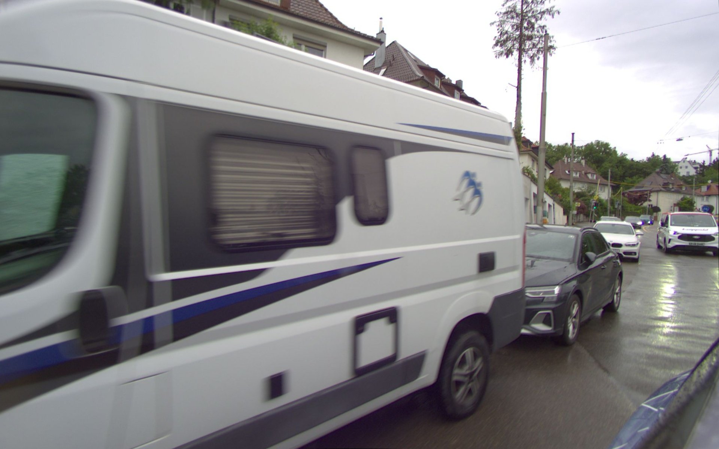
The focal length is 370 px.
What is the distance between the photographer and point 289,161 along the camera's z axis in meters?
2.01

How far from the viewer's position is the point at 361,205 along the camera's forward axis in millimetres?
2094

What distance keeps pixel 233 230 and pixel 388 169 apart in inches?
41.0

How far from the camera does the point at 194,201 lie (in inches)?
60.9

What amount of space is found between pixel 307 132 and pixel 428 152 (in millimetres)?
1054

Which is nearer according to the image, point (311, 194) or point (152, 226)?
point (152, 226)

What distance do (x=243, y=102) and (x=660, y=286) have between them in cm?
1087

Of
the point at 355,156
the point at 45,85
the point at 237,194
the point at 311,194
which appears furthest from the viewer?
the point at 355,156

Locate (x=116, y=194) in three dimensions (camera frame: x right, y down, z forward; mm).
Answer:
(-858, -89, 1337)

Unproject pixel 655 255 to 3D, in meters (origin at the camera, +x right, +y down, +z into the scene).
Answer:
(12.54, 1.41, 15.48)

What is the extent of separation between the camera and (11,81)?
1.22m

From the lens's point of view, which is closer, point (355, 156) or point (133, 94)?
point (133, 94)

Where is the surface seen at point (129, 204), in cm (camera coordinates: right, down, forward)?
(-84, -6, 139)

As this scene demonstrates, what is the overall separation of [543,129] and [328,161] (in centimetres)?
1975

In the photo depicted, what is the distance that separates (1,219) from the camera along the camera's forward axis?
1361 mm

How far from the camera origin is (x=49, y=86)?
1291 millimetres

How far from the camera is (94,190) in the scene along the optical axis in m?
1.29

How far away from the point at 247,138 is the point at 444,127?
1548 millimetres

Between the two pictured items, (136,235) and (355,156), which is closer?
(136,235)

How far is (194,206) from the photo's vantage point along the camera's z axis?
1.56 meters

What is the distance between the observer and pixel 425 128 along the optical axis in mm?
2597

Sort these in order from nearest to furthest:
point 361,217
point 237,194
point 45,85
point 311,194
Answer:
1. point 45,85
2. point 237,194
3. point 311,194
4. point 361,217

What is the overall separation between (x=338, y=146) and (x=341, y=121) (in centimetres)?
13
